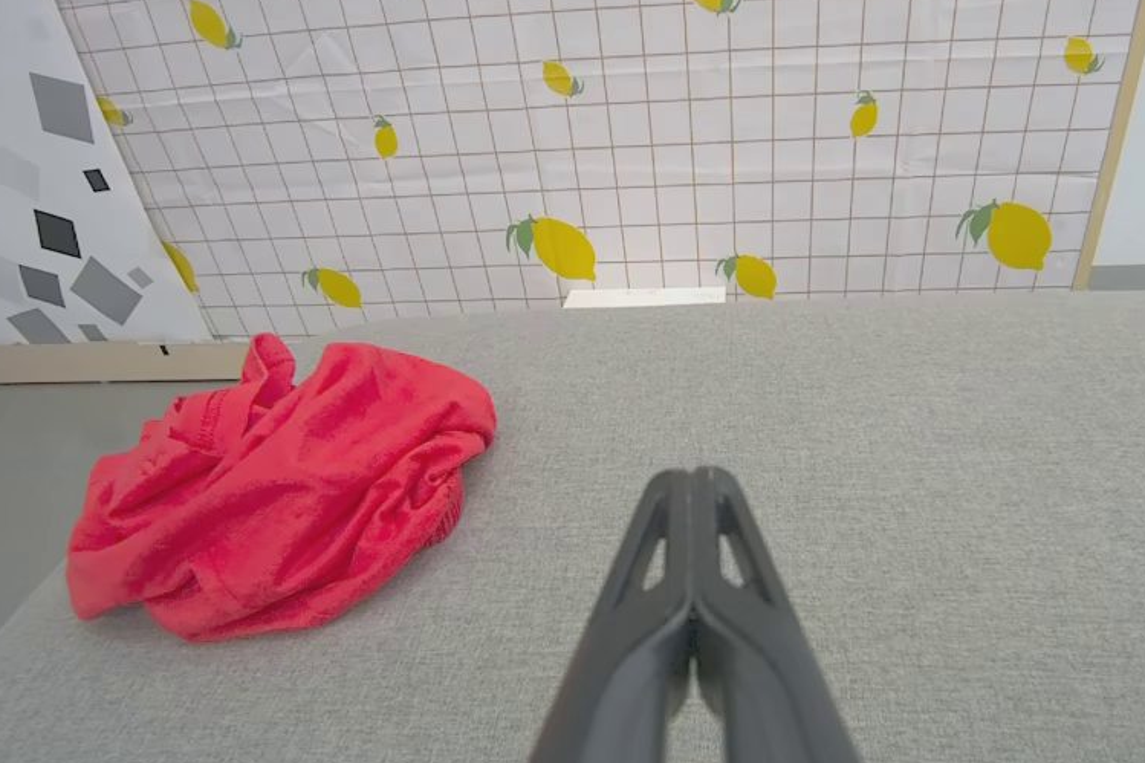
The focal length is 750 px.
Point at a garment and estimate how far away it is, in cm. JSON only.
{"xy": [280, 491], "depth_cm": 27.8}
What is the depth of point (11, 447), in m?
1.093
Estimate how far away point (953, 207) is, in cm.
91.4
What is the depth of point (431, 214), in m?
0.977
